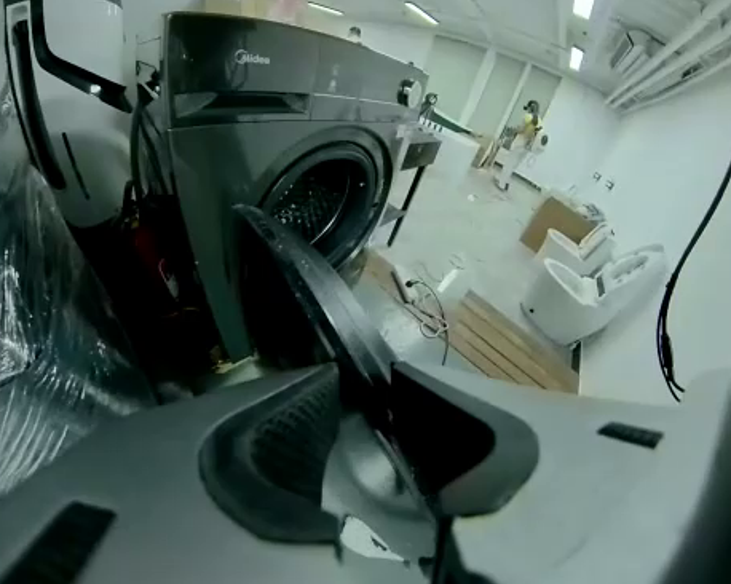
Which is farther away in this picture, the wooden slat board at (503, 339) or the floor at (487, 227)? floor
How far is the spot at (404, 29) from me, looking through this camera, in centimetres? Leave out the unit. 357.4
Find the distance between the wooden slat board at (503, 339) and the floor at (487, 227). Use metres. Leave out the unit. 1.688
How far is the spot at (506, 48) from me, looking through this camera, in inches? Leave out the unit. 125.2
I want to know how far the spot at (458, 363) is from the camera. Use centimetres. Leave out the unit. 106.5
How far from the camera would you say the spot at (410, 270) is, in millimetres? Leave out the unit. 1680
